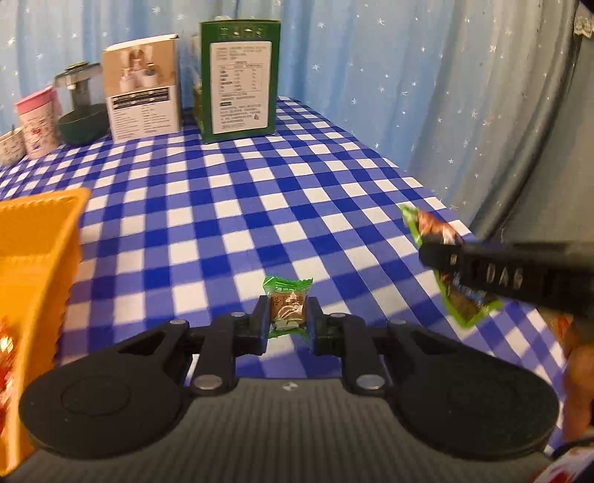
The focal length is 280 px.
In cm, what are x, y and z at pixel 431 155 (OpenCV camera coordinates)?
(51.8, -28.8, 88.6)

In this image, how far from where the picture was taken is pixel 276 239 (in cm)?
28.3

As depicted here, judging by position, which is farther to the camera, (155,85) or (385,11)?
(385,11)

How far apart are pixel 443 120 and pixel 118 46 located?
3.098 ft

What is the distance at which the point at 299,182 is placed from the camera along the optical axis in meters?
0.360

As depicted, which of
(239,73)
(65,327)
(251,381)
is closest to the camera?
(251,381)

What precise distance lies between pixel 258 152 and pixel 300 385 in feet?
1.286

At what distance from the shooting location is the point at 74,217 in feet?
0.617

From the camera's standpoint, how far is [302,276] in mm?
252

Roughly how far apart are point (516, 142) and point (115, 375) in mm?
1273

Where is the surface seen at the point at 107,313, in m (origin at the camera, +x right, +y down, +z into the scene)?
(-0.159, 0.068, 0.198)

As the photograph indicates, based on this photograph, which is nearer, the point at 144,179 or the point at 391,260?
the point at 391,260

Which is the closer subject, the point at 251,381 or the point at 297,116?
the point at 251,381

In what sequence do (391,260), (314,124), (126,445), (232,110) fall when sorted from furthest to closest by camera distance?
(314,124) > (232,110) > (391,260) > (126,445)

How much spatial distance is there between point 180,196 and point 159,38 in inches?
12.63

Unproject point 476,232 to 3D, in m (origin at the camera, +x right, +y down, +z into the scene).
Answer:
(0.894, -0.012, 1.099)

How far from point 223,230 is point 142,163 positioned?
8.25 inches

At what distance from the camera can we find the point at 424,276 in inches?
10.31

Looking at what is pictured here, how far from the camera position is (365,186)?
0.375m

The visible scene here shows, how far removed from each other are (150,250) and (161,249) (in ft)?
0.041

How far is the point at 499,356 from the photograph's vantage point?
7.43 inches

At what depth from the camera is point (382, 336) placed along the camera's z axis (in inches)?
3.49

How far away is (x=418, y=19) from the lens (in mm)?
573
